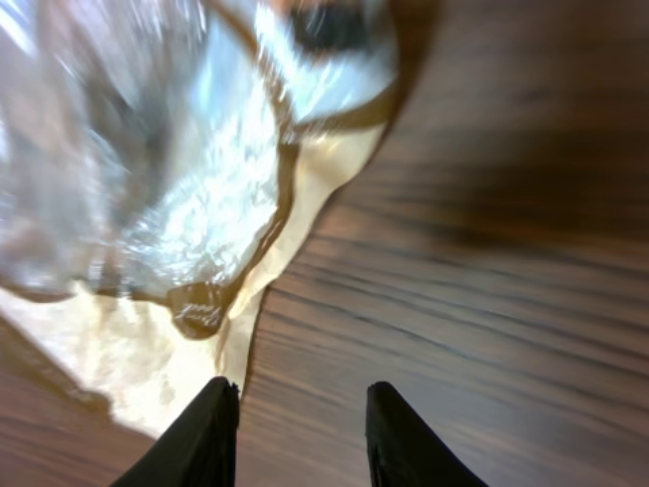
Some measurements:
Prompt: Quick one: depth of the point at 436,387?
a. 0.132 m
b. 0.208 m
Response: a

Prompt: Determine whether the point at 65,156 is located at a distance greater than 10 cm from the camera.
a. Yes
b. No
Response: a

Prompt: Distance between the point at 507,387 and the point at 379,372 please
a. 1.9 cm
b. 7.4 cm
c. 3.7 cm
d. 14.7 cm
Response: c

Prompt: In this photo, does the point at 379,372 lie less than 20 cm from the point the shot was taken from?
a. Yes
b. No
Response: a

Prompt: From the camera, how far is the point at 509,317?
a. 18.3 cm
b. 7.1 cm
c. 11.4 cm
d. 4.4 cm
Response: c

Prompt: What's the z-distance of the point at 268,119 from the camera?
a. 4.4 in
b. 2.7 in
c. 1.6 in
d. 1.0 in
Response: a

